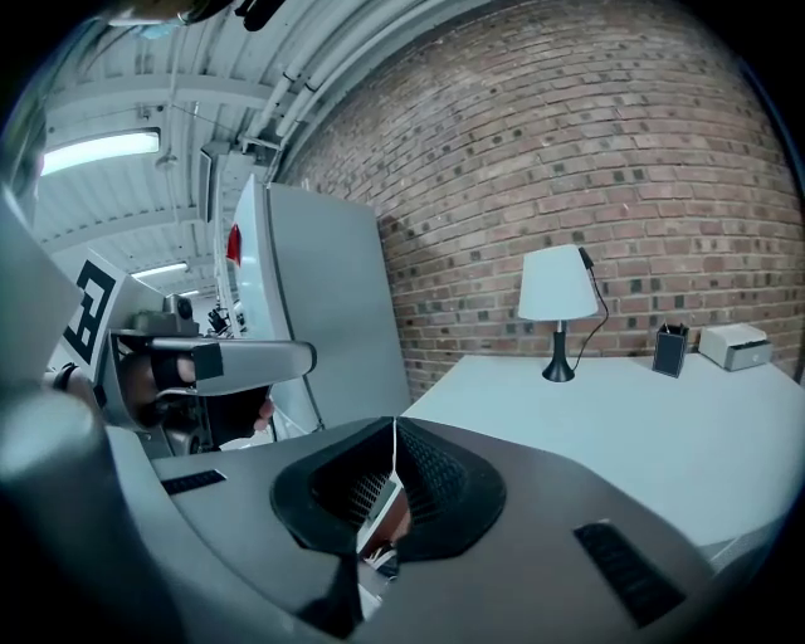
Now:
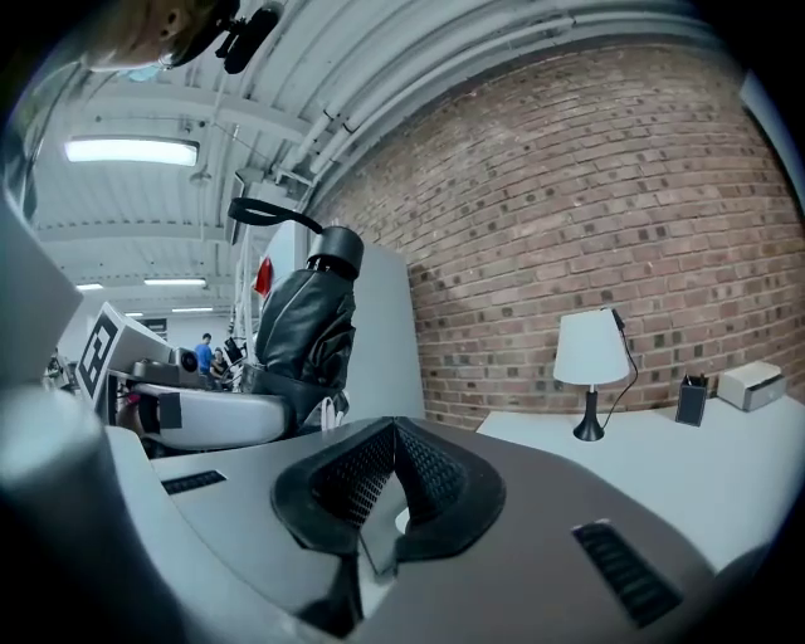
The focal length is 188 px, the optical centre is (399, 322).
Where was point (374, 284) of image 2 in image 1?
[340, 237]
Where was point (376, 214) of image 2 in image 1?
[345, 169]
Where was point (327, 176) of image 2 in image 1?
[295, 137]
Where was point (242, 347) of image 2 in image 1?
[225, 317]
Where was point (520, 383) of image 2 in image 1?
[491, 326]
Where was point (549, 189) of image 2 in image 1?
[516, 130]
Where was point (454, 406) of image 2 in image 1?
[430, 353]
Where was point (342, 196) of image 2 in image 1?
[312, 156]
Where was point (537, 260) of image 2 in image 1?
[504, 202]
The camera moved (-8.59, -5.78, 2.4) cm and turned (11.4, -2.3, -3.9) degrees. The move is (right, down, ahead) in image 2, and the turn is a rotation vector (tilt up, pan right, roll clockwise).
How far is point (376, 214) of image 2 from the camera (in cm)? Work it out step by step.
Match in image 1: (345, 169)
Lens distortion: too large to triangulate
Estimated depth: about 112.3 cm
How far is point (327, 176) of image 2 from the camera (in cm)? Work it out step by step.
Match in image 1: (295, 137)
Lens distortion: too large to triangulate
Estimated depth: about 145.9 cm
